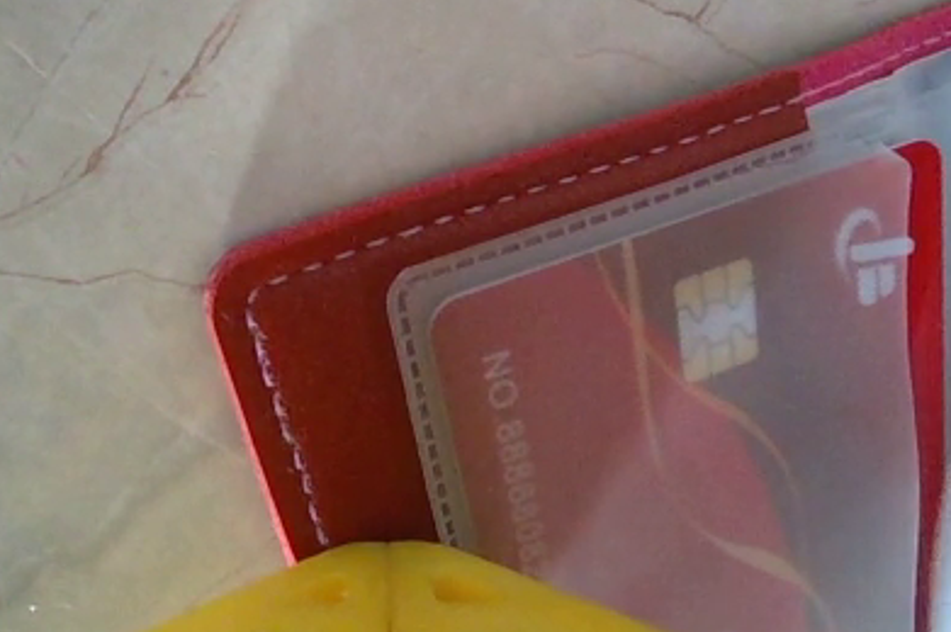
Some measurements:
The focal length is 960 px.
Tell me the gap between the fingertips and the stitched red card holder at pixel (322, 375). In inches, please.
1.0 in
